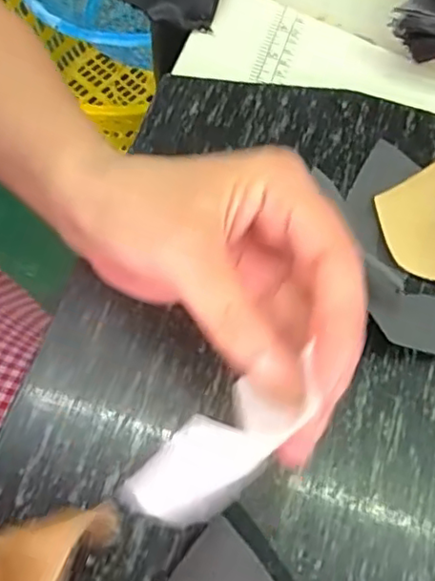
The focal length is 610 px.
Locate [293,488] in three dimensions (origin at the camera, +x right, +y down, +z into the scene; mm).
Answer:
(34, 85, 281)

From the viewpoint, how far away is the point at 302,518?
278 millimetres

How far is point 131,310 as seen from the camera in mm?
310

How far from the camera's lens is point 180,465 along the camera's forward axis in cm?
19.1

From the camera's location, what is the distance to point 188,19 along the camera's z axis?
0.39m

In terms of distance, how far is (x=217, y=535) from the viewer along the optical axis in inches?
10.30

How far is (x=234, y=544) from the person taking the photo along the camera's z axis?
0.26m

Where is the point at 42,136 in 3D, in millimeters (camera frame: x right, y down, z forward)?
(-76, -68, 260)

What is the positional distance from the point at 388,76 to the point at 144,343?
0.24 metres

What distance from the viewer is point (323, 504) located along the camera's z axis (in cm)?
27.9

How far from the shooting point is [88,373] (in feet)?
0.98

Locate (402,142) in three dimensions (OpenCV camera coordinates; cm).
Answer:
(10.7, -8.6, 34.0)

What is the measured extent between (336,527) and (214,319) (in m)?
0.14

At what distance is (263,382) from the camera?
0.20m
